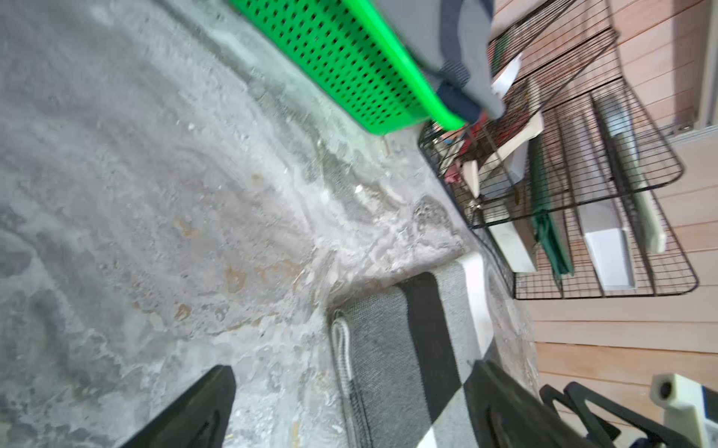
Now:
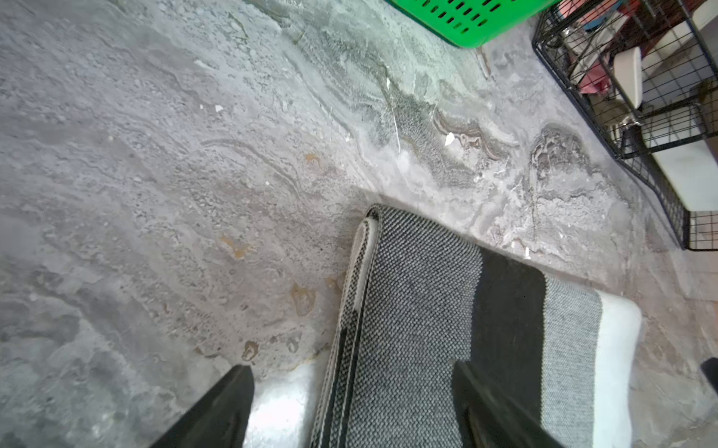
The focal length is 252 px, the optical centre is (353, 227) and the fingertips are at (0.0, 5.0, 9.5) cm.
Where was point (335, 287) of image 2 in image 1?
[261, 276]
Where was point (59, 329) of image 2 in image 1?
[10, 262]
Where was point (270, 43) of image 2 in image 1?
[238, 95]
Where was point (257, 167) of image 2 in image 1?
[213, 173]
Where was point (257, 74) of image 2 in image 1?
[225, 112]
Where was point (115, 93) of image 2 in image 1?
[110, 95]
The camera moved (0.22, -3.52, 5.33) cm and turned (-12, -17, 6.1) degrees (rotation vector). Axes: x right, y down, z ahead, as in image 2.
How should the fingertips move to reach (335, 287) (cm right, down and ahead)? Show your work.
In image 1: (261, 276)
Lens distortion: small
With the camera's turn undone = (261, 276) rotated by (12, 17, -6.1) degrees = (343, 226)
Parallax in y = 226 - 287 = -61 px
Pixels from centre = 226 - 227 = -1 px
Depth = (focal length * move down - pixels from centre * move ahead) / parallax = (252 * (-3.52) - (-1) * 5.33) / (-61) = (-887.04 - (-5.33)) / (-61) = -881.71 / (-61) = 14.5 cm
Right of the camera ~ -1.1 cm
Down from the camera ~ 3.2 cm
From the fingertips = (right, down, depth) - fingertips = (-1.1, 3.2, 14.5) - (0.0, 5.0, 9.5) = (-1.1, -1.8, 5.0) cm
Between the fingers? no
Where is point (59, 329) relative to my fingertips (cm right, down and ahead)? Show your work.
In image 1: (10, 262)
Lens distortion: small
With the camera's turn undone = (10, 262) rotated by (12, 17, -6.1) degrees = (170, 230)
Parallax in x = 170 - 59 = 111 px
Pixels from centre = 170 - 353 = -183 px
Depth = (focal length * move right - pixels from centre * move ahead) / parallax = (252 * 0.22 - (-183) * 5.33) / 111 = (55.44 - (-975.39)) / 111 = 1030.83 / 111 = 9.3 cm
Right of the camera ~ -10.9 cm
Down from the camera ~ 3.5 cm
From the fingertips = (right, down, depth) - fingertips = (-10.9, 3.5, 9.3) - (0.0, 5.0, 9.5) = (-10.9, -1.5, -0.2) cm
Between the fingers? no
